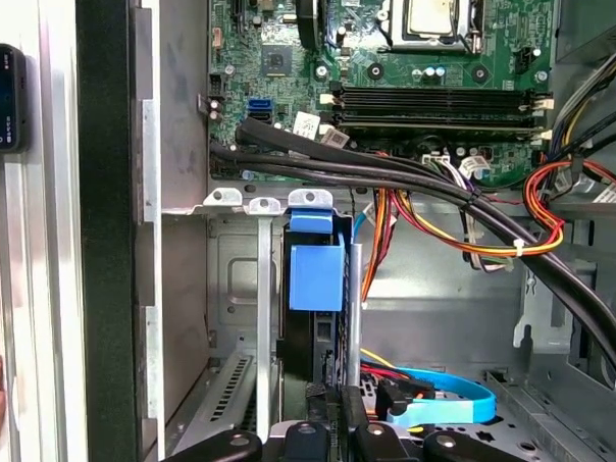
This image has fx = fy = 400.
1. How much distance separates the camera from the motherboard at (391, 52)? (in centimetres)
28.9 cm
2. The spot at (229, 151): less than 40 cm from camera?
yes
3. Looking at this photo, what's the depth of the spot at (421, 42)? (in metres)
0.283 m
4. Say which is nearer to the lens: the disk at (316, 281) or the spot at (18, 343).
the disk at (316, 281)
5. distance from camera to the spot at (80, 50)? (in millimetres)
139 mm
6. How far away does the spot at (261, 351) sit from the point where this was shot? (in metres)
0.165 m
